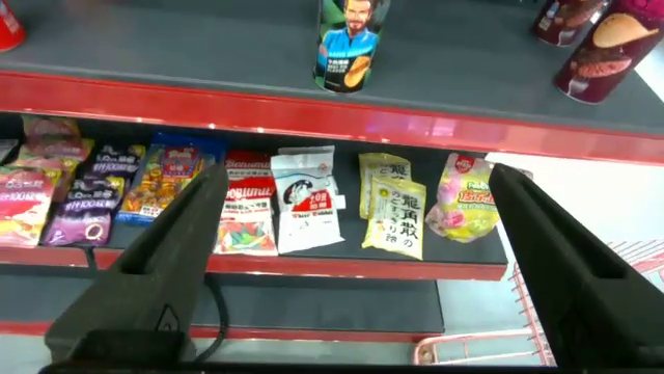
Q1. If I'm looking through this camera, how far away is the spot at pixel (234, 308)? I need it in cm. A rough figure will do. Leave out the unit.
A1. 101

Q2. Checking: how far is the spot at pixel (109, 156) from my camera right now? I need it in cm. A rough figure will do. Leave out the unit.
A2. 77

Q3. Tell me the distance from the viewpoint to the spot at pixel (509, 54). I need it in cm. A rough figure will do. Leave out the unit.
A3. 49

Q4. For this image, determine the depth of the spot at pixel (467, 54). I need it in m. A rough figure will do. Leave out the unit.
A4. 0.47

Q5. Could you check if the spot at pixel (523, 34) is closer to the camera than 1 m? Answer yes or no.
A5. Yes.

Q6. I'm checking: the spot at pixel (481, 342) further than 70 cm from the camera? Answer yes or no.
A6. Yes.

